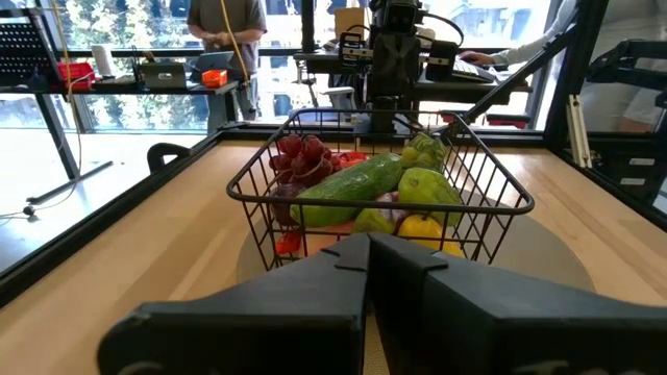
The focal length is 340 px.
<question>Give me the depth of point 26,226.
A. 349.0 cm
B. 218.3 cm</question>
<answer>B.</answer>
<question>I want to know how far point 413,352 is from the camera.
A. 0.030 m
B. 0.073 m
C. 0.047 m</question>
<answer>B.</answer>
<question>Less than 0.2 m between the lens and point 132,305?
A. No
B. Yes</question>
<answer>A.</answer>
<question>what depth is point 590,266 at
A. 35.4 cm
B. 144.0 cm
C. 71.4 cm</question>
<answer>A.</answer>
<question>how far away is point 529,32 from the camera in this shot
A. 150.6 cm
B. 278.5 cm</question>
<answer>B.</answer>
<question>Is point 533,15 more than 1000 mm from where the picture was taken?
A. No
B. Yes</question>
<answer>B.</answer>
